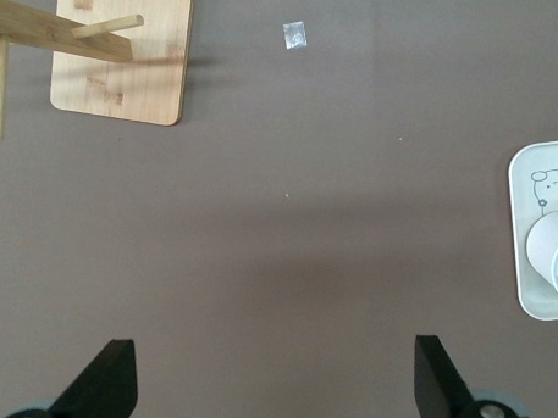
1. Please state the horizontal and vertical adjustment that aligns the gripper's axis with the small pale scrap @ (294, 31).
0.006 m to the left / 0.190 m up.
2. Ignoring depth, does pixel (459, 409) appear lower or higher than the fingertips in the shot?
Lower.
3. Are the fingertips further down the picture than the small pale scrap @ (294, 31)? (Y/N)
Y.
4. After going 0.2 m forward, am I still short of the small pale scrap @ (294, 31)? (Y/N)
Y.
